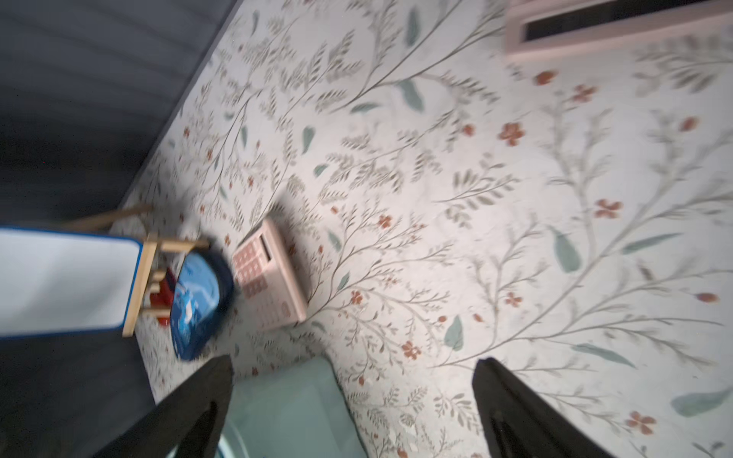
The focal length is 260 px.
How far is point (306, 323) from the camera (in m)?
0.345
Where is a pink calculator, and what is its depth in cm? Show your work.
Location: (265, 280)
Edges: (249, 236), (283, 325)
Apparent size = sqrt((283 - 249)^2 + (325 - 236)^2) = 95 px
True size: about 12.2 cm
Depth = focal length * true size / apparent size = 260 * 12.2 / 95 = 33.4 cm
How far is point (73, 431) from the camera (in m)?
0.545
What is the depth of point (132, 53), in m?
0.371
